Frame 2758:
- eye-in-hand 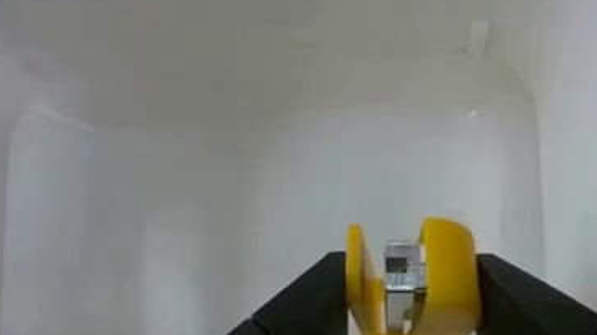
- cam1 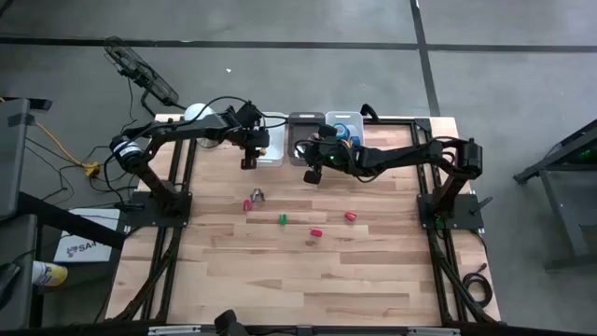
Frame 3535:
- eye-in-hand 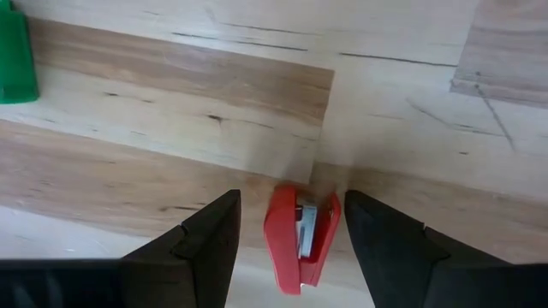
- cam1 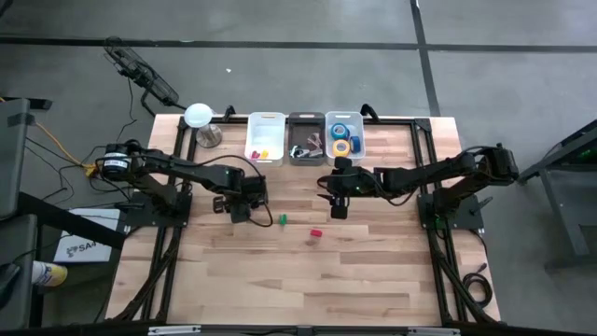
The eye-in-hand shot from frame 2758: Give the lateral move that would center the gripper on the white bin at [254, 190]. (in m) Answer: left: 0.047
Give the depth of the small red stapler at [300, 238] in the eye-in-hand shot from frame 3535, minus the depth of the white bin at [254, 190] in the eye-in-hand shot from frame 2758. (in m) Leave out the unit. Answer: -0.064
